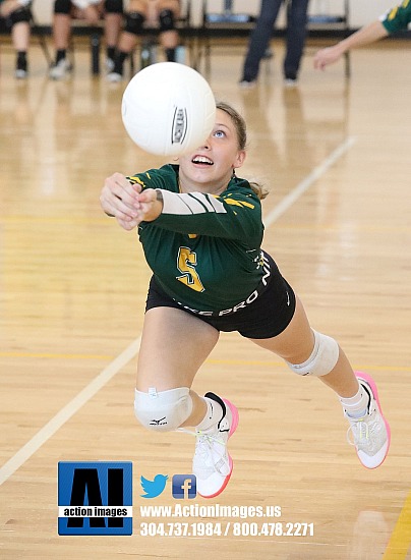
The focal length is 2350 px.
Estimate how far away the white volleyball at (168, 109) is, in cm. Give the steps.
Opposite edges: (169, 62), (170, 158)
Physical size ≈ 22.1 cm
Size in pixels = √((170 − 169)² + (158 − 62)²) = 96 px
Depth = focal length × physical size / size in pixels = 2350 × 22.1 / 96 = 541.0 cm
